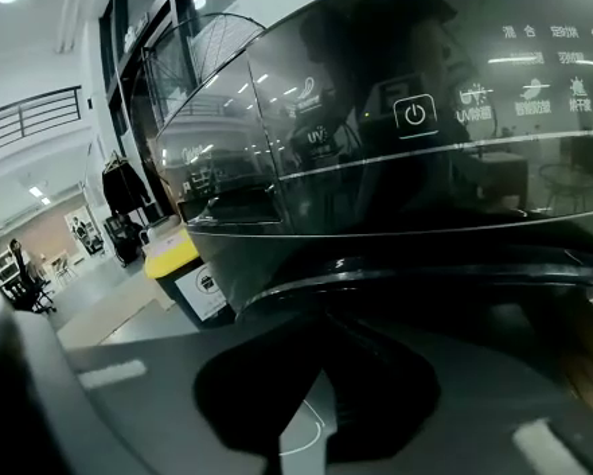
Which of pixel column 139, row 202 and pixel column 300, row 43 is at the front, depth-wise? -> pixel column 300, row 43
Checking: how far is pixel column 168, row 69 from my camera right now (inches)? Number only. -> 58.2
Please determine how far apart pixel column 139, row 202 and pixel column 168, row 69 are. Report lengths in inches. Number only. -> 81.5
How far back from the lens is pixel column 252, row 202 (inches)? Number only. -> 6.1
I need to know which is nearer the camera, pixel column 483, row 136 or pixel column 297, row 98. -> pixel column 483, row 136
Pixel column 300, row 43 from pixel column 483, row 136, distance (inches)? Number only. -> 4.4
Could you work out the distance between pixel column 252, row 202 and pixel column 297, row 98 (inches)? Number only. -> 3.2
